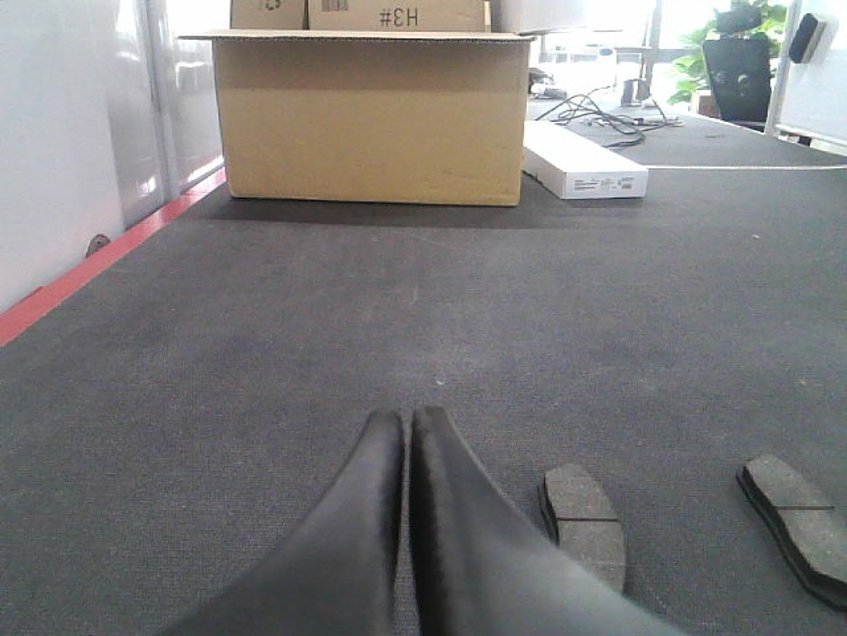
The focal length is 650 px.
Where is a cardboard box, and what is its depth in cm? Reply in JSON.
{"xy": [410, 118], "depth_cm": 95.9}
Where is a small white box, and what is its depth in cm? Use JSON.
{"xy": [575, 166], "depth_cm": 106.4}
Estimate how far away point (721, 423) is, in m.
0.452
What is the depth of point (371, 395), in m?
0.483
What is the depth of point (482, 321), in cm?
60.8
